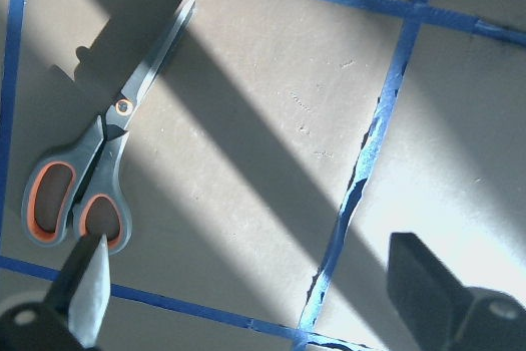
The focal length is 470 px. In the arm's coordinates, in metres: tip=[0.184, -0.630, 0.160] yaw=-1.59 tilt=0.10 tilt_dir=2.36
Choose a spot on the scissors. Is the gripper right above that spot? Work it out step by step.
Scissors: pixel (75, 179)
Where the gripper would land: (252, 124)
Offset right in the picture ≈ -0.114 m
Offset up in the picture ≈ -0.034 m
Picture right, in the arm's axes = (cos(yaw), sin(yaw)) = (cos(-1.59), sin(-1.59)) = (-0.019, -1.000)
Picture up, in the arm's axes = (-sin(yaw), cos(yaw)) = (1.000, -0.019)
Move = offset right × picture right + offset up × picture up = -0.114 × (-0.019, -1.000) + (-0.034) × (1.000, -0.019) = (-0.032, 0.115) m
New position = tip + move = (0.184, -0.630) + (-0.032, 0.115) = (0.152, -0.515) m
Length of the move = √((-0.032)² + 0.115²) = 0.119 m
Lined up (within 0.02 m)? 0.119 ≥ 0.02, so no
